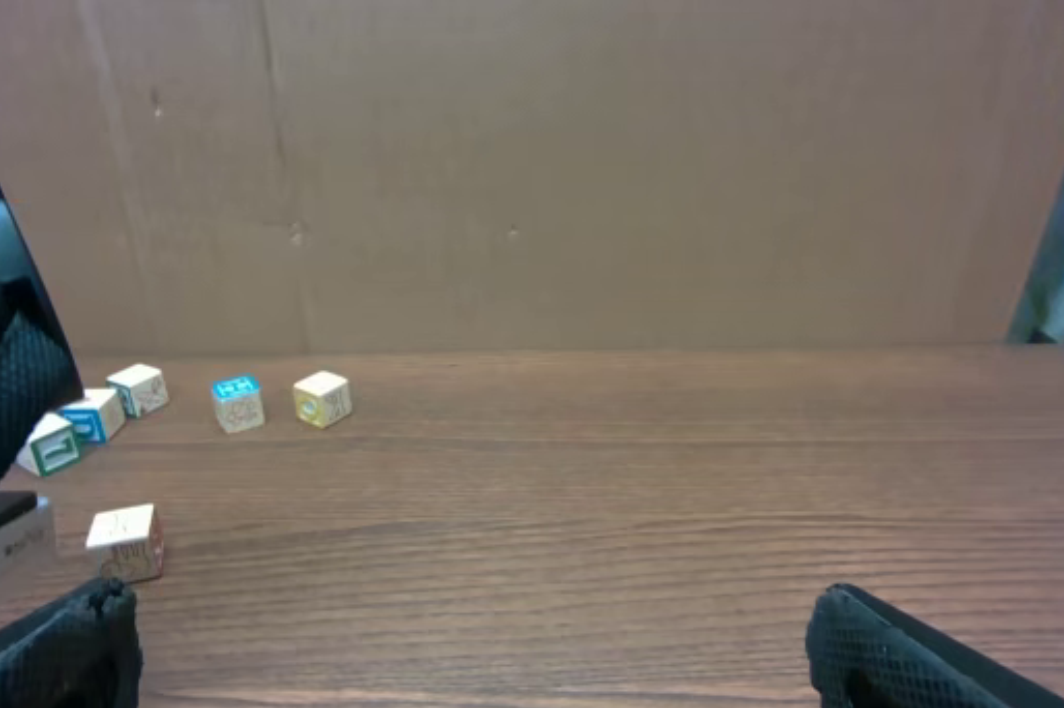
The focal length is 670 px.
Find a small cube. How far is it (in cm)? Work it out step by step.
Location: (321, 396)
Edges: (297, 411), (349, 385)
Size in the image = √((349 - 297)² + (411 - 385)²) = 58 px
True size ≈ 4.4 cm
Depth = focal length · true size / size in the image = 670 · 4.4 / 58 = 50.8 cm
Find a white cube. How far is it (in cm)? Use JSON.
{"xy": [50, 452], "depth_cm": 45.7}
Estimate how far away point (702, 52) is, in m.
0.532
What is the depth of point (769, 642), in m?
0.317
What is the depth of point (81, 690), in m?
0.080
